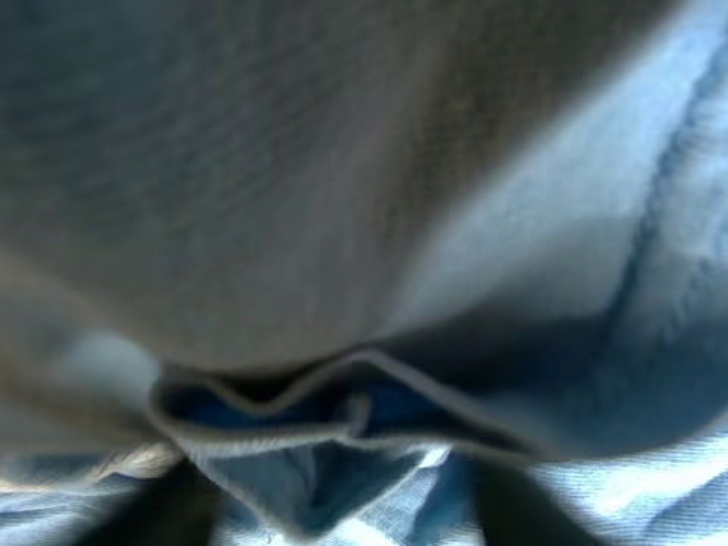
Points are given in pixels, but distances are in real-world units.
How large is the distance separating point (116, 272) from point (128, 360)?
19 mm

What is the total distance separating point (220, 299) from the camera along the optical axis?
6.9 cm

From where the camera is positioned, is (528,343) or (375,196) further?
(528,343)

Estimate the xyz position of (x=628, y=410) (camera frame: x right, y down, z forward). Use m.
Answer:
(0.047, 0.024, 0.087)

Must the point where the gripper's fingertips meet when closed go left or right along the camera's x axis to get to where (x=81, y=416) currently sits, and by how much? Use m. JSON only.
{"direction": "left", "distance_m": 0.042}

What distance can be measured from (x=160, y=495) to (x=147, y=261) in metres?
0.031

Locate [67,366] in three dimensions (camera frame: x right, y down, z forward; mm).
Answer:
(-46, 14, 74)

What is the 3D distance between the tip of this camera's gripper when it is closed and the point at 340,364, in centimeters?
2.7

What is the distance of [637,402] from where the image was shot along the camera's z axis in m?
0.087

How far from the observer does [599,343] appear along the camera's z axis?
0.283 feet

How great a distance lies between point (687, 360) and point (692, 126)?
0.043 meters

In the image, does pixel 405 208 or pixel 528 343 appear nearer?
pixel 405 208

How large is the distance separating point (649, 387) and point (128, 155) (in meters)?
0.089

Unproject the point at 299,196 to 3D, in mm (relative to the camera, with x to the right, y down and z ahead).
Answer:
(-8, -9, 61)

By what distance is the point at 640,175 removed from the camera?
6.7cm

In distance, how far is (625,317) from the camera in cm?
8.3

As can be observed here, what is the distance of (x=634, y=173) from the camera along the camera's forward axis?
0.067m

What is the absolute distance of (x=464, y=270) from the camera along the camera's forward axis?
7.3 centimetres

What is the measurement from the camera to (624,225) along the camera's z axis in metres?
0.072

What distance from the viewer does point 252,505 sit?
8.4cm

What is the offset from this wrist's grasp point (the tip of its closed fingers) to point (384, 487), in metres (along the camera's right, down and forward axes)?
(0.007, 0.005, -0.005)

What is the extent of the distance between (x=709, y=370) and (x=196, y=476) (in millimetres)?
86

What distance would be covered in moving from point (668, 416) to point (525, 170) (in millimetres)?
56
